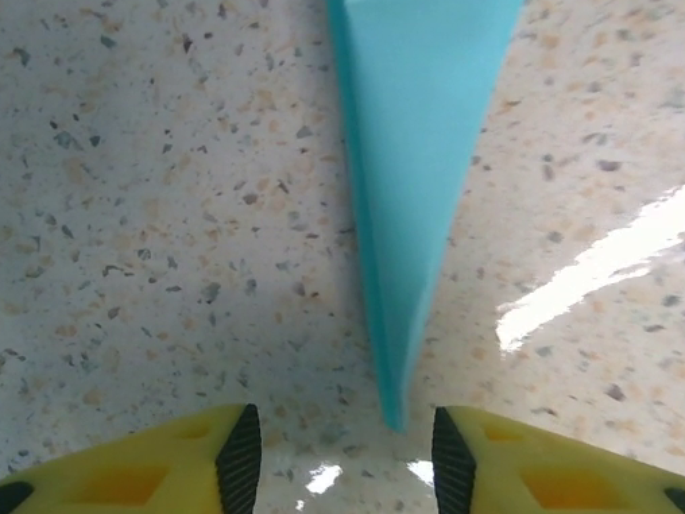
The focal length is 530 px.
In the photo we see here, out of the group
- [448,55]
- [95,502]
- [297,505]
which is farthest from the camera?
[297,505]

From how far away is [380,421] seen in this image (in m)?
0.110

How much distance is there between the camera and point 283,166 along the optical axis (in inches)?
4.01

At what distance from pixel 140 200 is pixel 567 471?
87mm

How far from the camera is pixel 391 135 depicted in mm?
92

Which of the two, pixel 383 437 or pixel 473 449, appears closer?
pixel 473 449

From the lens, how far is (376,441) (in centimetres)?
11.0

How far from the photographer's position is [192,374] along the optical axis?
0.109 m

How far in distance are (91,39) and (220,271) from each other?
51 millimetres

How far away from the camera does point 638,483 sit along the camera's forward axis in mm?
64

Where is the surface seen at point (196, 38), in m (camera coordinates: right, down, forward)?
(-0.028, -0.042, 0.099)

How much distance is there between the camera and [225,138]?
0.101 metres

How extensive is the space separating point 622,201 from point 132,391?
0.106m

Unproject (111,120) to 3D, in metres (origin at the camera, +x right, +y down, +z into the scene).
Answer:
(-0.045, -0.027, 0.101)

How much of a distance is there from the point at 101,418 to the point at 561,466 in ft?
0.294

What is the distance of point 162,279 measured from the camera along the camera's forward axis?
0.106 meters

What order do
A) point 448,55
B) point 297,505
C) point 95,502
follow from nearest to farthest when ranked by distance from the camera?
point 95,502
point 448,55
point 297,505

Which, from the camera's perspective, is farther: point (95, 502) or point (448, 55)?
point (448, 55)

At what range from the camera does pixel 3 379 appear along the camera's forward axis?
109 mm

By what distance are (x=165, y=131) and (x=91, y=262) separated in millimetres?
31

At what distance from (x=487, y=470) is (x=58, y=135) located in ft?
0.317

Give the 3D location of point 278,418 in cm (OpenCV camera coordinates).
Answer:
(-1.3, 3.3, 11.0)
